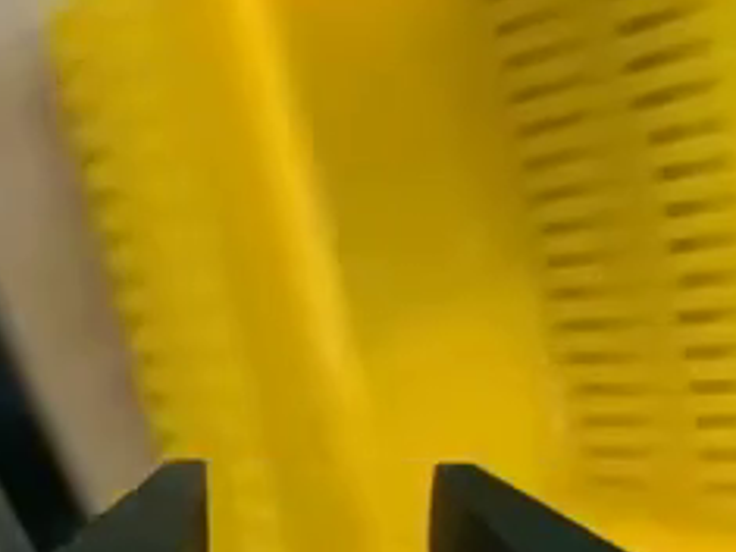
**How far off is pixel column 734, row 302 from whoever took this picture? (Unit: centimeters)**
21.0 cm.

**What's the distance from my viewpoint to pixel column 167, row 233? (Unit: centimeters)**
15.1 cm.

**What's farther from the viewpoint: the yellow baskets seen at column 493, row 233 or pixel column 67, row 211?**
The yellow baskets seen at column 493, row 233.

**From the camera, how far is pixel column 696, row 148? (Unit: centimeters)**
20.2 cm.

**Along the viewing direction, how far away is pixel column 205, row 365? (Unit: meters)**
0.155 m.

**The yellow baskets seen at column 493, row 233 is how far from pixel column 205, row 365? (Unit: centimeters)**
9.8 cm.

